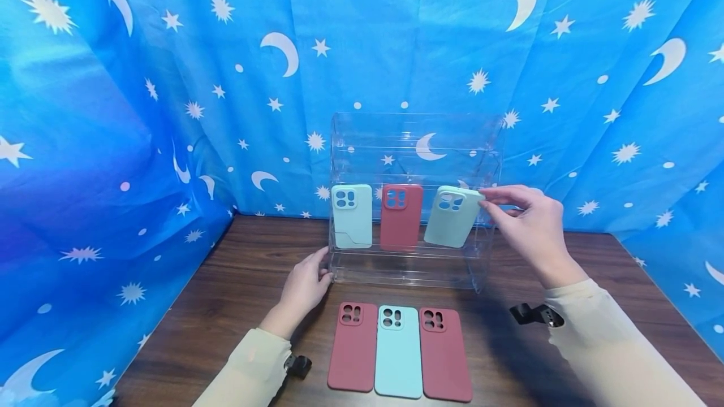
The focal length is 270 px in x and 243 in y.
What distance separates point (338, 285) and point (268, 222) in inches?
12.78

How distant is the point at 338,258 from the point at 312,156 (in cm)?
27.0

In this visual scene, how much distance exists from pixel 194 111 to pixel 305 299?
1.544 ft

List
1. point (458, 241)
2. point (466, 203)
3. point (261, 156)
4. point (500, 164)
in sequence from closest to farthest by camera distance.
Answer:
point (466, 203), point (458, 241), point (500, 164), point (261, 156)

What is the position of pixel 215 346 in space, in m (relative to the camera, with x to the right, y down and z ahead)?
(-0.260, 0.292, 0.497)

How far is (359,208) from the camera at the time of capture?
524mm

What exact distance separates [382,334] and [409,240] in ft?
0.651

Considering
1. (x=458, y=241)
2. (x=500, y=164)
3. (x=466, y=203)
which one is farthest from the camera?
(x=500, y=164)

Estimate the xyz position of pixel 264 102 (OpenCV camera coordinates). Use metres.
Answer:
(-0.186, -0.223, 0.539)

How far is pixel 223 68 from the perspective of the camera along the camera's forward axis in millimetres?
510

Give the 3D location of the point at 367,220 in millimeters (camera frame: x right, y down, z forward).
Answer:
(19, 39, 540)

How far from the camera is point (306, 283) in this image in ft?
1.552

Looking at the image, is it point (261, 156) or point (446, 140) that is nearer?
point (446, 140)

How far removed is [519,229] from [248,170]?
58.5 cm

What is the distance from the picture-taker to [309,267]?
491mm

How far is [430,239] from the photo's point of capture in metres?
0.536

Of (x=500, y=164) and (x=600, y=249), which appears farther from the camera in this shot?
(x=600, y=249)

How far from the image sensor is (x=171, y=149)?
0.503 metres

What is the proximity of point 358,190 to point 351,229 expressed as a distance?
0.092 m

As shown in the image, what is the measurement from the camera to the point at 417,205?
51.2cm

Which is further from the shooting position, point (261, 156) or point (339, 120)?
point (261, 156)

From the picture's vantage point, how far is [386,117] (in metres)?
0.533

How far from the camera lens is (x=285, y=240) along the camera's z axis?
710 mm
